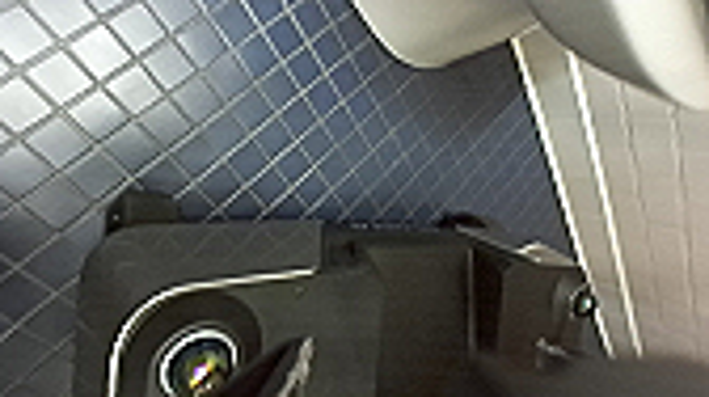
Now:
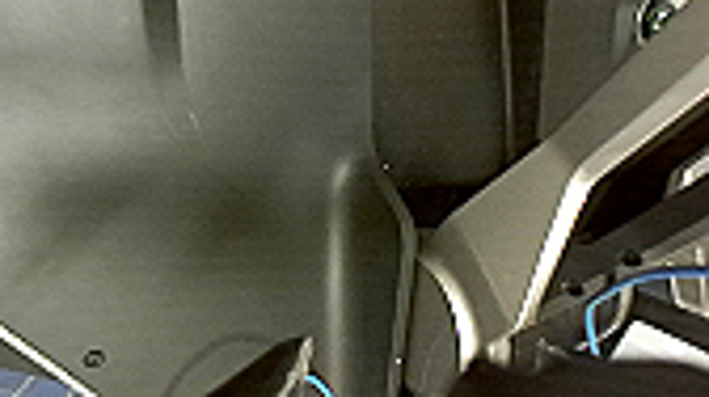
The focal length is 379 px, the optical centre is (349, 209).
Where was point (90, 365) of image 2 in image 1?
out of view
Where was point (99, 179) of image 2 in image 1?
out of view
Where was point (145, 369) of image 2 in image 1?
out of view
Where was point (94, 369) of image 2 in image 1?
out of view
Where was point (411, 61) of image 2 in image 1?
[400, 363]
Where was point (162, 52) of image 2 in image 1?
out of view
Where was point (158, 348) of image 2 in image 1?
out of view
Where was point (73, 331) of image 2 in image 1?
out of view
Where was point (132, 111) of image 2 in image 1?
out of view
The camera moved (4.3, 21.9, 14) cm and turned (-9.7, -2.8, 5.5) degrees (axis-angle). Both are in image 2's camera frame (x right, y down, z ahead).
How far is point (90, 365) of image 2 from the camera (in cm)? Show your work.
Same point in image 1: out of view, so can't triangulate
Depth ≈ 19.5 cm
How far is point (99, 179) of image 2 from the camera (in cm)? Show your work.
Same point in image 1: out of view, so can't triangulate
Depth ≈ 18.6 cm
